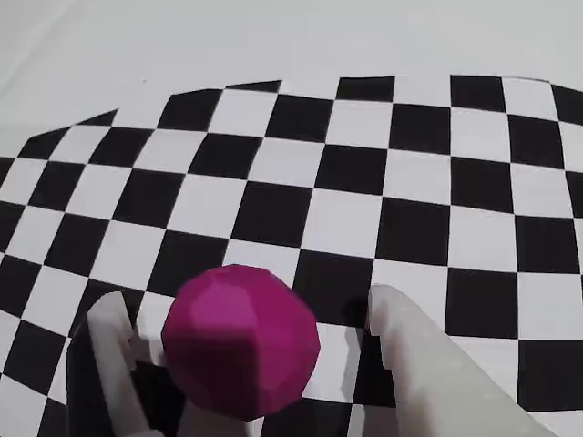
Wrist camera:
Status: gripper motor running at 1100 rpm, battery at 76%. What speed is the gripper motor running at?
The gripper motor is running at 1100 rpm.
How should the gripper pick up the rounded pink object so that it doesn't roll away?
Centre the fingers on either side of it and close them slowly and evenly.
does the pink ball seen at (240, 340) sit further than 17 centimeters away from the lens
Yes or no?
No
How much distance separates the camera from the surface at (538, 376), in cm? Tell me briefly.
Close to 10.8 centimeters.
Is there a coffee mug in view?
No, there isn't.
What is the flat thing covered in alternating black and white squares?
It is a surface with a checkerboard pattern.
